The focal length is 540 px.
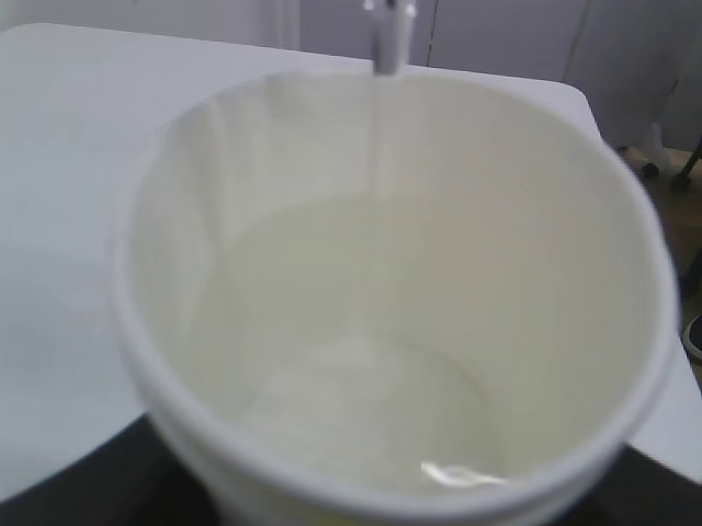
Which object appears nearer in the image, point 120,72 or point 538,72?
point 120,72

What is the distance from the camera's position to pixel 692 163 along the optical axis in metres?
1.510

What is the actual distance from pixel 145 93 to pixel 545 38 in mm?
1181

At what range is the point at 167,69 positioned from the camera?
0.508m

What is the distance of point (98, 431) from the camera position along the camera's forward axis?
0.735 feet

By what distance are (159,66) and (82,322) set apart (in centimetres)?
32.5

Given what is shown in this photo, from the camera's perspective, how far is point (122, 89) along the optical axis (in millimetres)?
471

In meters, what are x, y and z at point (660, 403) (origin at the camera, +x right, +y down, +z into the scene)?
(0.141, 0.072, 0.247)

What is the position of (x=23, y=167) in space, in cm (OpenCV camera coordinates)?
(-22.3, -5.3, 37.2)

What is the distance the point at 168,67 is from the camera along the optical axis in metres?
0.512

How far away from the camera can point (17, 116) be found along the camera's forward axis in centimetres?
42.3

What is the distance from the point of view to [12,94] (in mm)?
451

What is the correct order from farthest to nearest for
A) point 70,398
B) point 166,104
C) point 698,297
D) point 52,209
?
point 698,297 > point 166,104 > point 52,209 > point 70,398

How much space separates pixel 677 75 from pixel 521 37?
44.9 centimetres

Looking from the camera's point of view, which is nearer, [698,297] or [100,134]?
[100,134]

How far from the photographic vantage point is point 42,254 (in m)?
0.305

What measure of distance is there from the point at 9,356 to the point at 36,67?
34.8 centimetres

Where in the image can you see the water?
(362,363)
